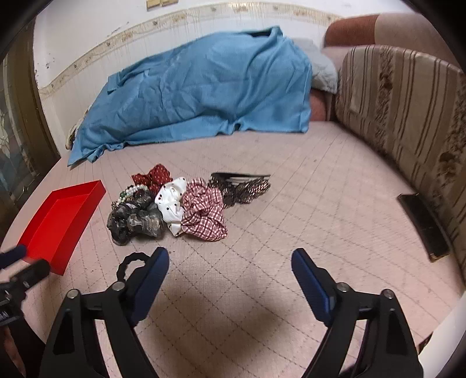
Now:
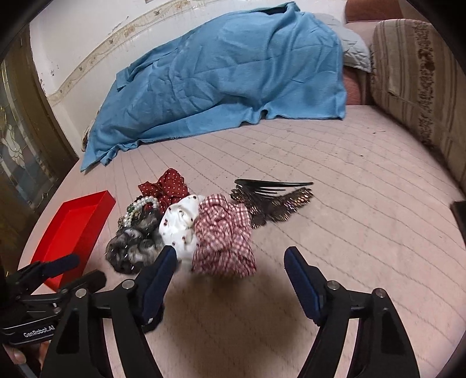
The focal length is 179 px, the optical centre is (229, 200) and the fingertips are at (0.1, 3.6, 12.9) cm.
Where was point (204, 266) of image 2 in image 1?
[188, 226]
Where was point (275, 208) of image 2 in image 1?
[241, 192]
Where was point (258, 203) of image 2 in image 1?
[228, 188]
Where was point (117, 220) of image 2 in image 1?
[109, 204]
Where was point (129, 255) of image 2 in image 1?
[129, 221]
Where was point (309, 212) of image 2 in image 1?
[267, 198]
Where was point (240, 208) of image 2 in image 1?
[215, 190]
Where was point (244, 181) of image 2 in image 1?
[218, 174]
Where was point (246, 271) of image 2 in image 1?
[219, 232]
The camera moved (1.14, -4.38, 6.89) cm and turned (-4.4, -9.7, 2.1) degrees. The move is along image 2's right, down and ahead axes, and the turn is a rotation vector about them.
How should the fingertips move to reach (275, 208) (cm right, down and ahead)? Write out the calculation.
Match in image 1: (241, 192)
Lens distortion: small
Corrected for the turn = (241, 192) rotated by (4.4, 9.7, -2.1) degrees = (272, 177)
Disparity in y = 177 - 208 = -31 px
Pixels from centre = 177 - 200 = -23 px
Depth = (focal length · move down - pixels from centre · move ahead) / disparity = (179 · (-4.38) - (-23) · 6.89) / (-31) = (-784.02 - (-158.47)) / (-31) = -625.55 / (-31) = 20.2 cm
Right of the camera = (x - centre x) · depth / focal length = (275 - 229) · 20.2 / 179 = 5.2 cm
Down from the camera = (y - centre y) · depth / focal length = (208 - 200) · 20.2 / 179 = 0.9 cm
Offset = (right, down, depth) - fingertips = (5.2, 0.9, 20.2) - (0.1, 3.6, 12.9) = (5.1, -2.7, 7.3) cm
Between the fingers? no
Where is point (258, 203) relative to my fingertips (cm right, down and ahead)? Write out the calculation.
Match in image 1: (228, 188)
Lens distortion: small
Corrected for the turn = (228, 188) rotated by (4.4, 9.7, -2.1) degrees = (258, 173)
Disparity in y = 173 - 203 = -30 px
Pixels from centre = 173 - 200 = -27 px
Depth = (focal length · move down - pixels from centre · move ahead) / disparity = (179 · (-4.38) - (-27) · 6.89) / (-30) = (-784.02 - (-186.03)) / (-30) = -597.99 / (-30) = 19.9 cm
Right of the camera = (x - centre x) · depth / focal length = (258 - 229) · 19.9 / 179 = 3.2 cm
Down from the camera = (y - centre y) · depth / focal length = (203 - 200) · 19.9 / 179 = 0.3 cm
Offset = (right, down, depth) - fingertips = (3.2, 0.3, 19.9) - (0.1, 3.6, 12.9) = (3.1, -3.3, 7.0) cm
Between the fingers? no
